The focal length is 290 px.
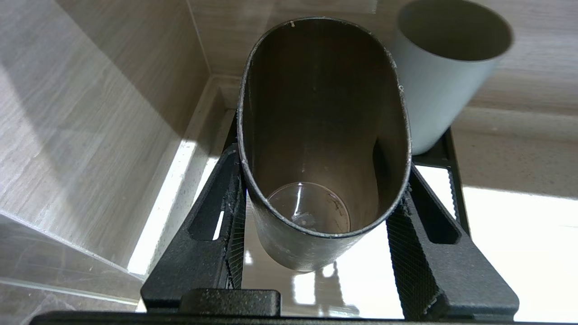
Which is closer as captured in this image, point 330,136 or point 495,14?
point 330,136

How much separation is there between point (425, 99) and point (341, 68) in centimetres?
13.8

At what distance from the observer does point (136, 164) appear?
0.239 metres

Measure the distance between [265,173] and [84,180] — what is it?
0.125 metres

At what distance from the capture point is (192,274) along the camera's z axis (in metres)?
0.063

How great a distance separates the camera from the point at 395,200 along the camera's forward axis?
0.252ft

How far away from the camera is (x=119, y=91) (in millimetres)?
210

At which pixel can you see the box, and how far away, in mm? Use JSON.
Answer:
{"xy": [496, 234], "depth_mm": 305}

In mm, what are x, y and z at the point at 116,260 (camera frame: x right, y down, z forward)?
(-133, 74, 227)

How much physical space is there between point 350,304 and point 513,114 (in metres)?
0.302

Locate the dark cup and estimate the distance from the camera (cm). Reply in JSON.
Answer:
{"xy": [322, 149], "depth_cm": 14.2}

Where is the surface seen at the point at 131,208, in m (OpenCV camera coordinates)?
(-0.129, 0.035, 0.240)

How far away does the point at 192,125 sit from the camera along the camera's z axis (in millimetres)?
328

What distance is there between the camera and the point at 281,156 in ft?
0.479

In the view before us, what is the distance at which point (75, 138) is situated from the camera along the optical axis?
0.575 ft

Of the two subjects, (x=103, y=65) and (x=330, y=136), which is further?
(x=103, y=65)

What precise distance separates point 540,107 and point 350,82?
0.348 m

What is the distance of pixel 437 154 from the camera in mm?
271
